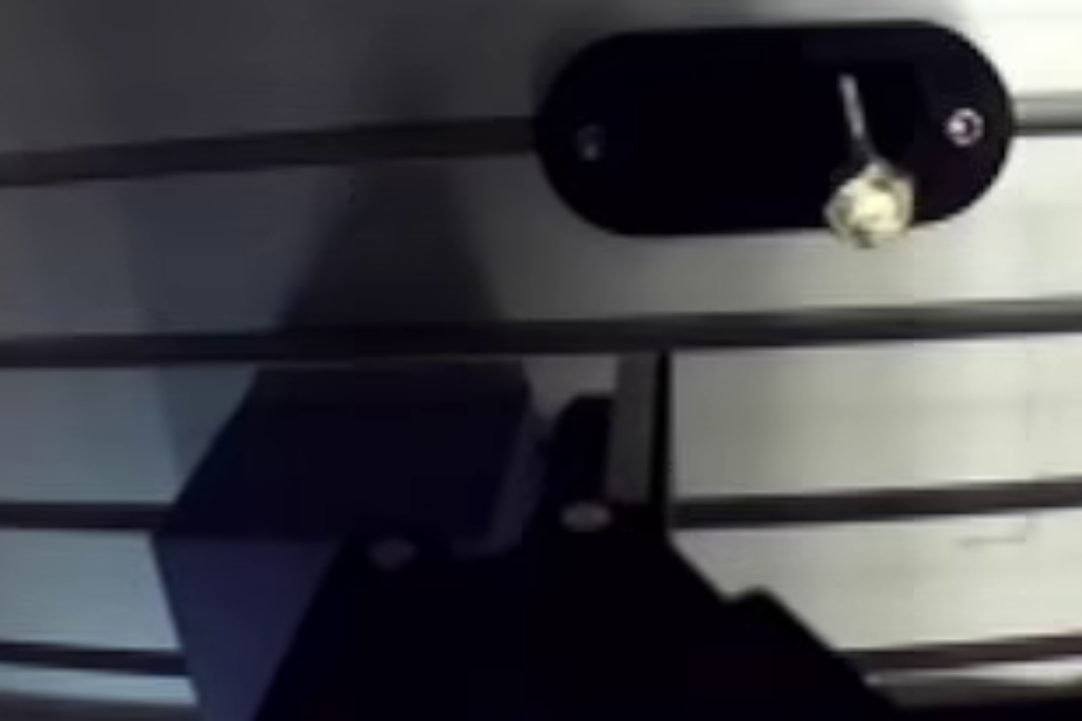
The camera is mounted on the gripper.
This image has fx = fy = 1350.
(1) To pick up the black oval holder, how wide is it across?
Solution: Approx. 44 mm.
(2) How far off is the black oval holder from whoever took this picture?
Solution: Approx. 292 mm.
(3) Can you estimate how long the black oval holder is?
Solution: Approx. 105 mm.
